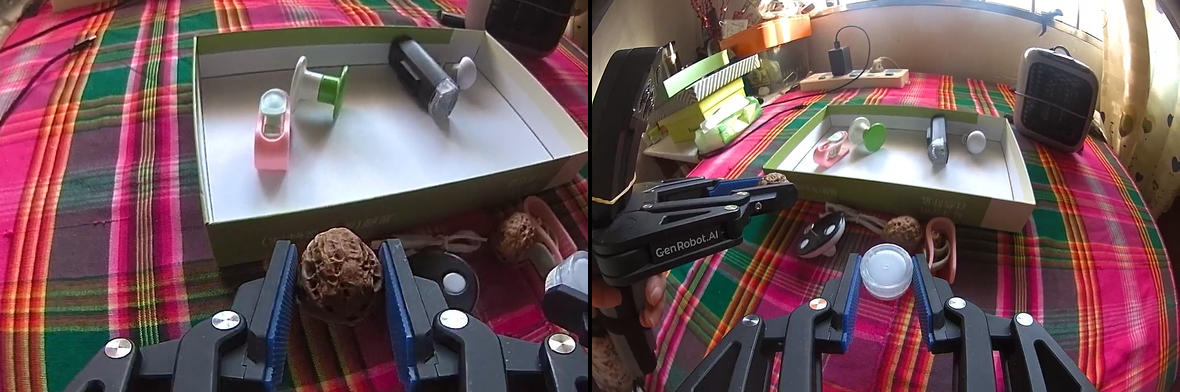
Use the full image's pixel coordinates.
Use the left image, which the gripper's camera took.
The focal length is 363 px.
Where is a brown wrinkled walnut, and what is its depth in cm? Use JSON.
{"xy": [338, 277], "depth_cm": 10.2}
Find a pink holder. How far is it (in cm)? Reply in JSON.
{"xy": [272, 135], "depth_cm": 18.7}
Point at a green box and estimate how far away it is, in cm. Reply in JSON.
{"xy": [383, 222], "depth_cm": 16.3}
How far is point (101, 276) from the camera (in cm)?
13.7
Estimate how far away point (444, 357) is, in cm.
7.0
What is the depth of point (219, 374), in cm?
6.3
